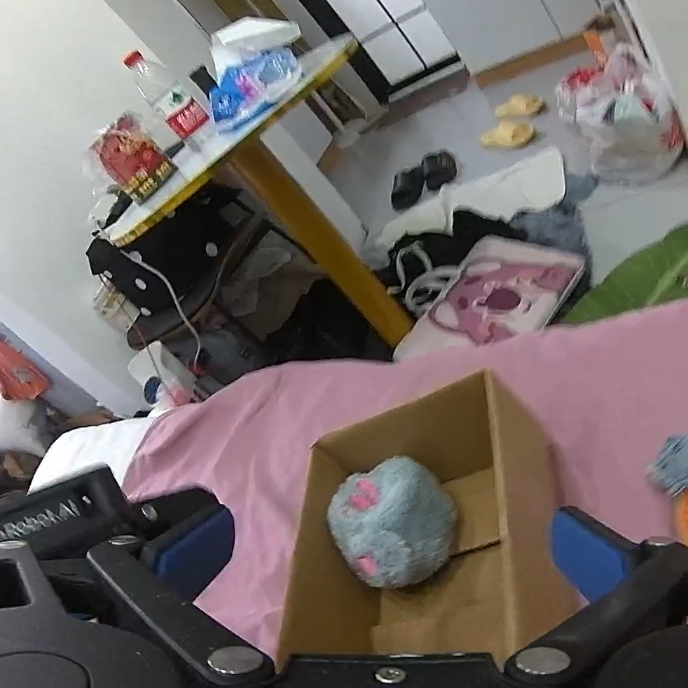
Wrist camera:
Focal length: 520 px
Which way, left or right, should the open cardboard box @ (x=516, y=434) be dragged across the image to reach the fluffy grey-blue plush toy?
1: right 2: left
Answer:
2
Estimate the width of the fluffy grey-blue plush toy: is it below 0.04 m?
1: Yes 2: No
Answer:
2
